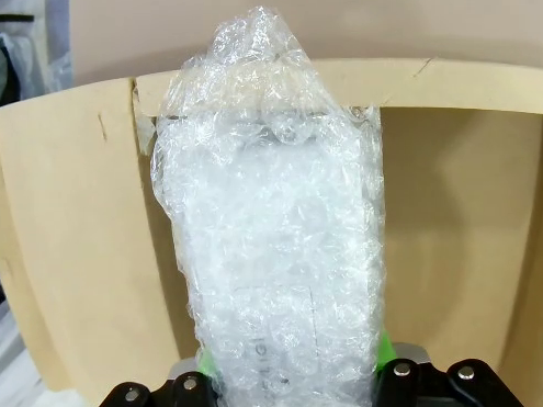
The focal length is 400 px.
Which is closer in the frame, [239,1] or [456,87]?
[456,87]

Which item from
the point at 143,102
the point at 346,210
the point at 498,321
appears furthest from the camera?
the point at 498,321

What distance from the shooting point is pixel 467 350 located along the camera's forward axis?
23.4 cm

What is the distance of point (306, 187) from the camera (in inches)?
3.45

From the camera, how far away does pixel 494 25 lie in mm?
169

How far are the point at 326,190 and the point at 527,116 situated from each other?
0.162 meters

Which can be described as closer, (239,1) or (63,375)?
(239,1)

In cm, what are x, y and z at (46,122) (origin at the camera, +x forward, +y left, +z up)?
(16.3, 10.5, 3.8)

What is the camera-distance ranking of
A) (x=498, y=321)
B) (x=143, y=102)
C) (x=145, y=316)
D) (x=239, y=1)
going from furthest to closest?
(x=498, y=321)
(x=239, y=1)
(x=145, y=316)
(x=143, y=102)

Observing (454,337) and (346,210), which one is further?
(454,337)

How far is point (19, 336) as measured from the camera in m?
1.366

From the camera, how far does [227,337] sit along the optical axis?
98mm

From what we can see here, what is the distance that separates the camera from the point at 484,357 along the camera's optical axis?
9.18 inches

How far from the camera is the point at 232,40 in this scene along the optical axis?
0.308 feet

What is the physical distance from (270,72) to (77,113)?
98 millimetres

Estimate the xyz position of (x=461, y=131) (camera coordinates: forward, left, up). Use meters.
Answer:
(0.190, -0.099, 0.039)

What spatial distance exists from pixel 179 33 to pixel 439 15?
138 mm

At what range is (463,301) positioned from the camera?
22.2cm

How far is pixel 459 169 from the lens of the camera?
0.197 metres

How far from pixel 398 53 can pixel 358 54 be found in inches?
0.82

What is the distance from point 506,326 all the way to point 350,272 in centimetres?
19.8

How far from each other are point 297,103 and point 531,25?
168 millimetres

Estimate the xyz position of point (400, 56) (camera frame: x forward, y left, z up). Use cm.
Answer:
(18.5, -6.5, 7.5)
